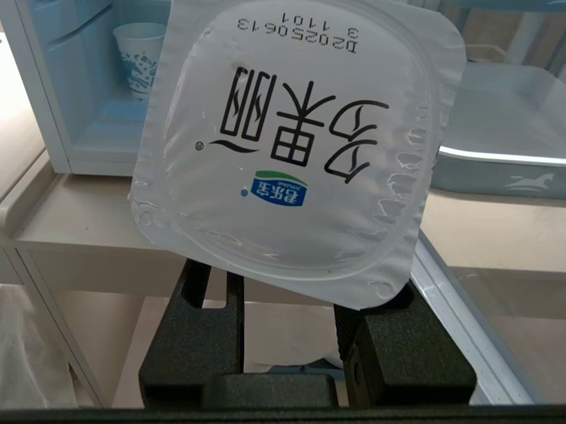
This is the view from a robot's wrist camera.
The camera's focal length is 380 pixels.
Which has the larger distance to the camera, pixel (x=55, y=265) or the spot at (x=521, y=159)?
The spot at (x=521, y=159) is deeper.
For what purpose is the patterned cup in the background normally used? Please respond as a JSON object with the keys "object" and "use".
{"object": "patterned cup", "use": "holding beverages for drinking"}
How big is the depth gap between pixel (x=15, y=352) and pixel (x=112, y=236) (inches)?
Close to 11.3 inches.
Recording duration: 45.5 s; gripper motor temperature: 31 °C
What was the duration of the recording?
45.5 s
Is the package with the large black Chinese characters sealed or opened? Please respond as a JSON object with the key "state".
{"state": "sealed"}
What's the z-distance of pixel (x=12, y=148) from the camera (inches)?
Roughly 20.8 inches from the viewpoint.
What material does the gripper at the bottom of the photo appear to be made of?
Black plastic
